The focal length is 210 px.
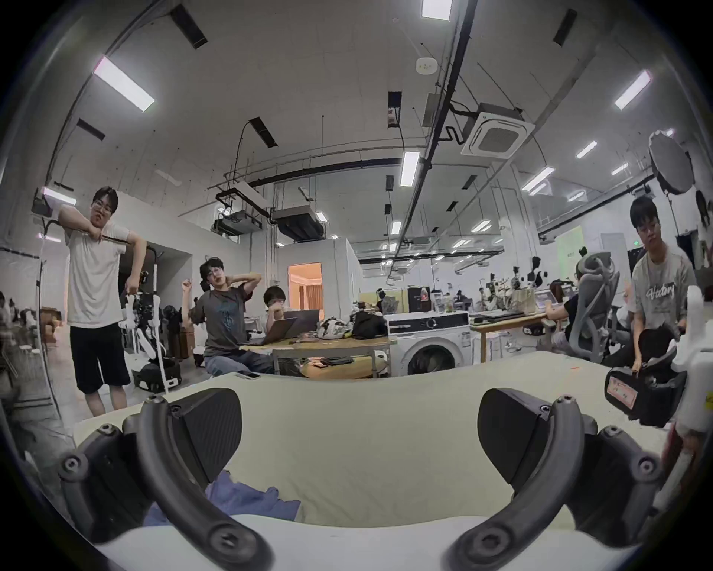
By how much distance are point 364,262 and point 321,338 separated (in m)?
7.371

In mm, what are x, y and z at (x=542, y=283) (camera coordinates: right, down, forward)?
(3606, -53, 3078)

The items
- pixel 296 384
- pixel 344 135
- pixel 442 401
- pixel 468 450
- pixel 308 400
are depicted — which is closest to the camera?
pixel 468 450

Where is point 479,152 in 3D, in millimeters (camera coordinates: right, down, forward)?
(2069, -2256, 2707)

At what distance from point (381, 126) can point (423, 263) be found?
555.3 cm

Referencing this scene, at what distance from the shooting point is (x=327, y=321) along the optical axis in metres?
1.498

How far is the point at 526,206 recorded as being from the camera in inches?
202.19

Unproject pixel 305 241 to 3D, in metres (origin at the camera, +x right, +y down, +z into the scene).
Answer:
(-1.650, -1.452, 6.579)

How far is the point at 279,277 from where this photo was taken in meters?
6.453

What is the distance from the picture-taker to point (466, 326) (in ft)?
4.376

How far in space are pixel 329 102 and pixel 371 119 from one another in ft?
3.688

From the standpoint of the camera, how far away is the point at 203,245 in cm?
432.0

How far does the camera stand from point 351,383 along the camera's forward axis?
1035 mm

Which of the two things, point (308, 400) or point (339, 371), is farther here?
point (339, 371)

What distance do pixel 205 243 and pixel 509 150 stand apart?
6806 millimetres

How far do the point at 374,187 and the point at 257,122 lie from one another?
470.4 cm

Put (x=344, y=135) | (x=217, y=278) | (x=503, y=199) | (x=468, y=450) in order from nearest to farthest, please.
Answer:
1. (x=468, y=450)
2. (x=217, y=278)
3. (x=344, y=135)
4. (x=503, y=199)

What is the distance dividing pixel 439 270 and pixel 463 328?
24.072 ft

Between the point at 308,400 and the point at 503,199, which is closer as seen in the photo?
the point at 308,400

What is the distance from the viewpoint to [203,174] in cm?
493.2

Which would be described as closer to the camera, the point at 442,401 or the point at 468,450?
the point at 468,450

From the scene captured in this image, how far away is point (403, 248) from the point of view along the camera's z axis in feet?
28.597

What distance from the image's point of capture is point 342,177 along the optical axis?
658.6 cm
